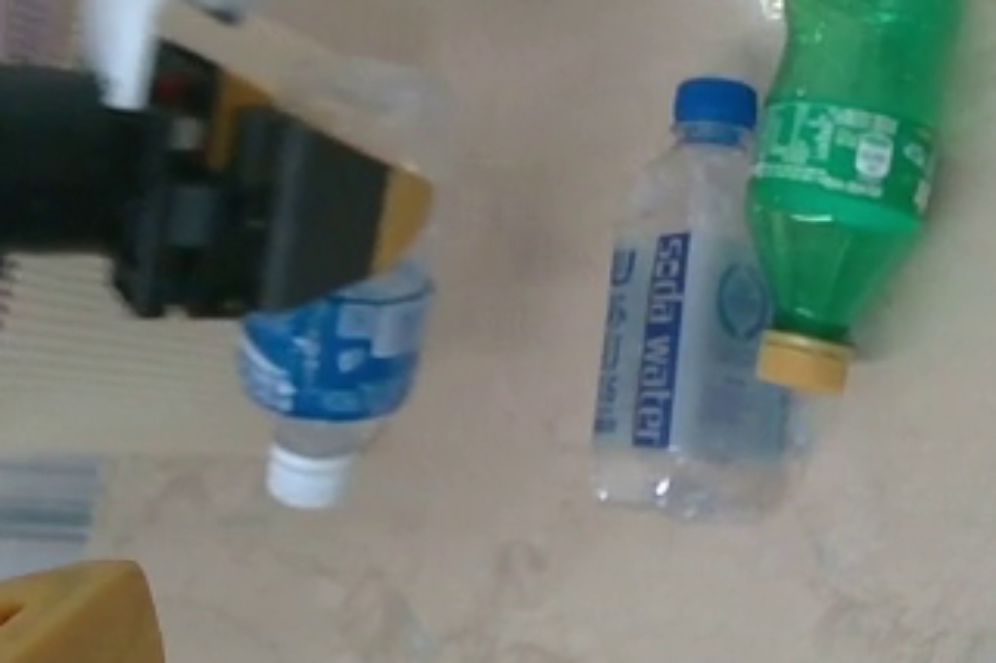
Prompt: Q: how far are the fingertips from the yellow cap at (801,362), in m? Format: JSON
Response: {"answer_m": 0.319}

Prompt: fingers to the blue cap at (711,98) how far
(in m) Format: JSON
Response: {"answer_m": 0.375}

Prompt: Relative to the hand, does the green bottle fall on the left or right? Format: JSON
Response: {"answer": "right"}

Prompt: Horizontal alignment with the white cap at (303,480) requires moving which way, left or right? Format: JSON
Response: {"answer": "left"}

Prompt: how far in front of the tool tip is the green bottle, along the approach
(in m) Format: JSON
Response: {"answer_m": 0.288}

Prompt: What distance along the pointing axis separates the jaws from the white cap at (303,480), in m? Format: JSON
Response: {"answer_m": 0.275}

